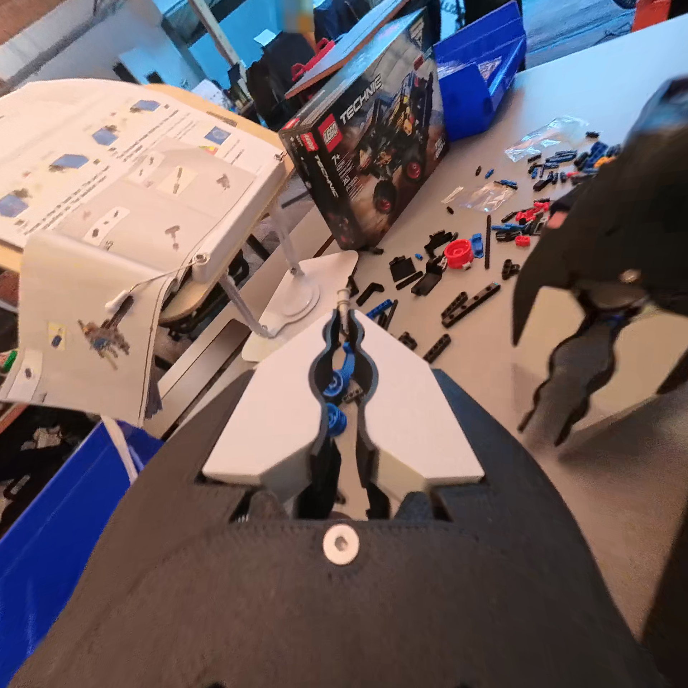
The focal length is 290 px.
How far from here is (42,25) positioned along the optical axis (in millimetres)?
4341

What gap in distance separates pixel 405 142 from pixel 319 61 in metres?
2.819

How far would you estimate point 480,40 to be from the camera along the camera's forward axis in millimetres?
547

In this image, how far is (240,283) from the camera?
2300mm

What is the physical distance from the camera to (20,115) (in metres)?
0.343

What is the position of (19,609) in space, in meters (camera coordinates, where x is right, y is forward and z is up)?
(-0.346, 0.308, -0.284)

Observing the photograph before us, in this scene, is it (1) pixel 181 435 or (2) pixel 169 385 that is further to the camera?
(2) pixel 169 385

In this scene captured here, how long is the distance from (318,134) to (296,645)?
1.365ft

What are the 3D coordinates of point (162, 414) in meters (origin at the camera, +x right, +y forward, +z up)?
(-0.319, 0.508, -0.124)

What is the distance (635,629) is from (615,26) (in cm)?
299.8

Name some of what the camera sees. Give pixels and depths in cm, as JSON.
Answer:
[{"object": "box", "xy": [372, 149], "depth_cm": 40.1}, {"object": "bin", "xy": [480, 74], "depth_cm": 43.1}, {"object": "worktop", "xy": [465, 364], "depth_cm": 27.9}, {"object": "light grey pin", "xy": [342, 297], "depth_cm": 15.1}, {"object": "wheel hub", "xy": [458, 253], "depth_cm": 34.9}]

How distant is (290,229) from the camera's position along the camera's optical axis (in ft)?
8.648

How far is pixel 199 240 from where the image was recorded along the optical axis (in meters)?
0.303

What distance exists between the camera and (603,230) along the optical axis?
143 mm

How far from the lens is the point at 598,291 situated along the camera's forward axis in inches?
6.54

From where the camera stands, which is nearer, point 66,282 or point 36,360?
point 66,282

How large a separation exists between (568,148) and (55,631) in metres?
0.556

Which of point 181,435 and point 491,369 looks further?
point 491,369
